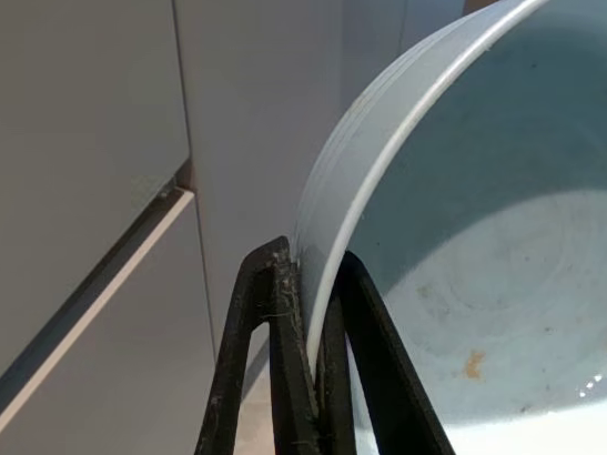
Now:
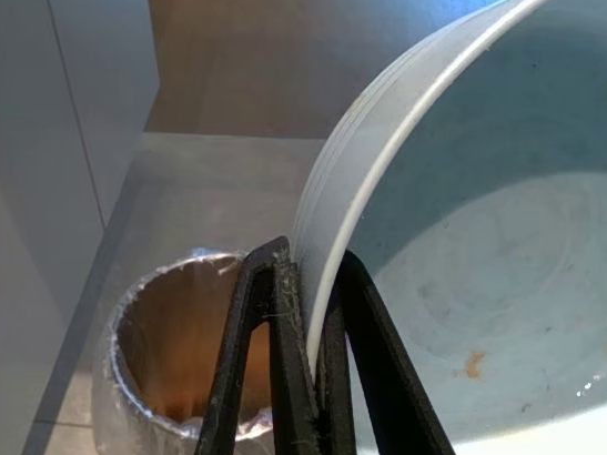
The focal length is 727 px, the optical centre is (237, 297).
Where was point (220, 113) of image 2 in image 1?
hidden
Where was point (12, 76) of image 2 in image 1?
out of view
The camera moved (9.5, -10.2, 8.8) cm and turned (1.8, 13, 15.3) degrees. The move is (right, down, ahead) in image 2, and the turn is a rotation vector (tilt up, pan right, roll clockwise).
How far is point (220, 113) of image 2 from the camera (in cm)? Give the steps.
Match in image 1: hidden, so can't triangulate
Estimated depth ≈ 125.9 cm
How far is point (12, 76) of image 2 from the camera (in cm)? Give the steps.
Match in image 1: out of view, so can't triangulate
Estimated depth ≈ 64.8 cm
